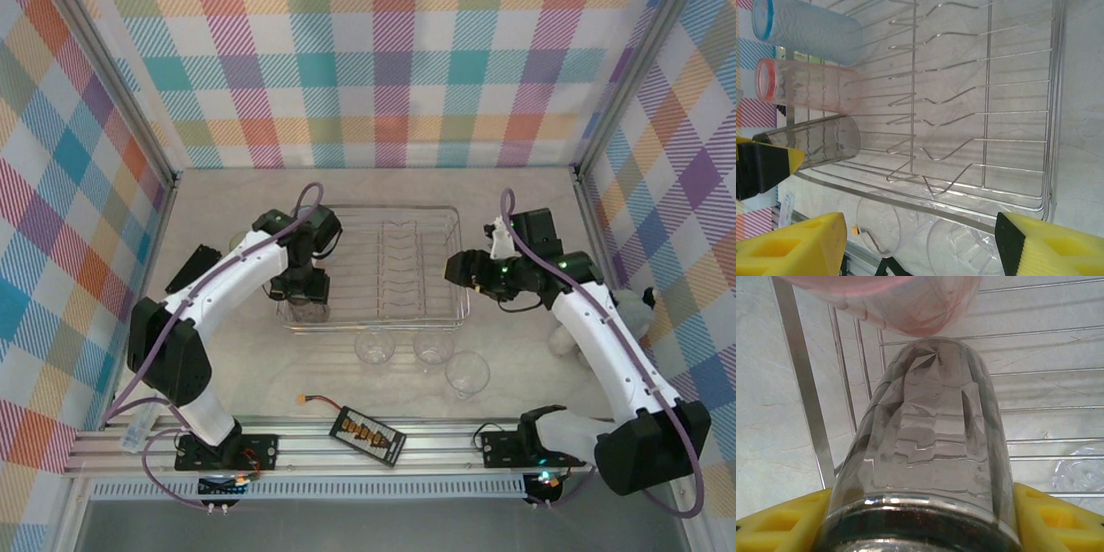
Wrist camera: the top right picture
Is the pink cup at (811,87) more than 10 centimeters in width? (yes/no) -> No.
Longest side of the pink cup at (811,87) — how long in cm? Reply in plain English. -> It's 16.7 centimeters long.
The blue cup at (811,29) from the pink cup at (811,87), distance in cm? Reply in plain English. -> It comes to 8.3 centimeters.
